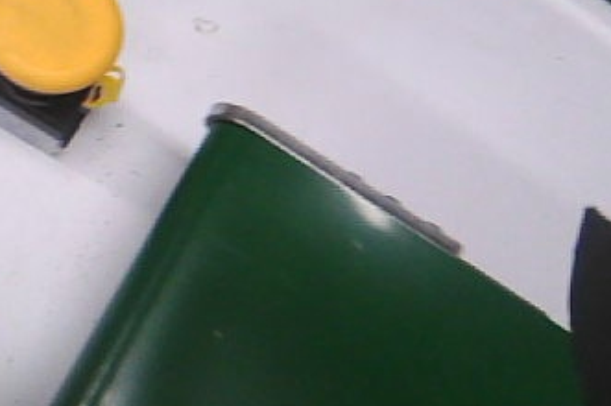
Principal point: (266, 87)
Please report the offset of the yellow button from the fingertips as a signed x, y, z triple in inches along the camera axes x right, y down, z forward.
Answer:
(-2.3, -2.0, 5.1)
